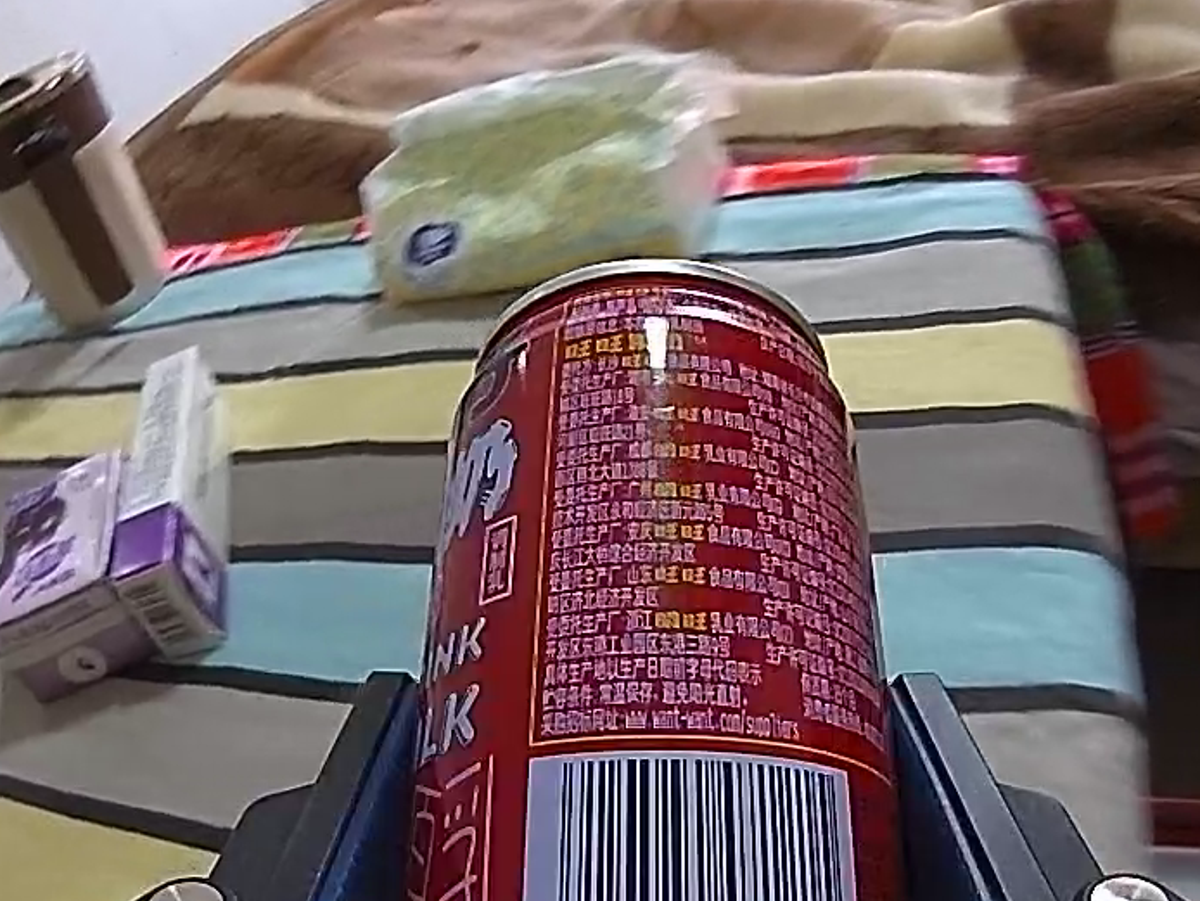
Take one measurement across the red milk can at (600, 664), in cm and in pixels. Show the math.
True size ≈ 4.6 cm
Opposite edges: (422, 664), (887, 664)
Apparent size = 887 - 422 = 465 px
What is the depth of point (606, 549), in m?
0.098
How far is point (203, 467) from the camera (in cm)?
34.1
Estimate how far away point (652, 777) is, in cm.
8.5
